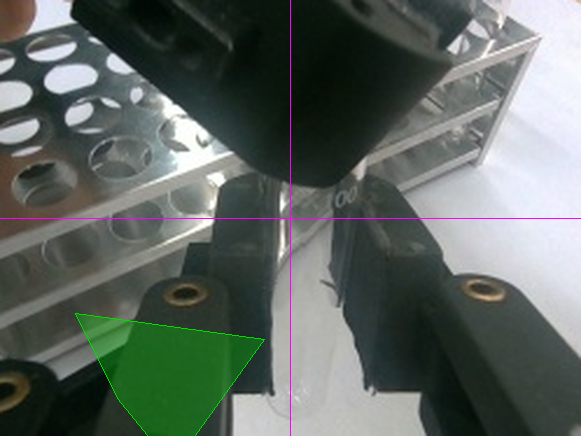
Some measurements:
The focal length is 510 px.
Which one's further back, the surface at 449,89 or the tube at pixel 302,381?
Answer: the surface at 449,89
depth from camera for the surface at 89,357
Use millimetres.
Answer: 187 mm
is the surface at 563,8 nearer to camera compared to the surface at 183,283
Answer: nope
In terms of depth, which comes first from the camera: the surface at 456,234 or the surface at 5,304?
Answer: the surface at 5,304
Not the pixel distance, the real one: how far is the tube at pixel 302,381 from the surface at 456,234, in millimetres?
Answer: 155 mm
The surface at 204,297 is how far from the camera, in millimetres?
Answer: 71 mm
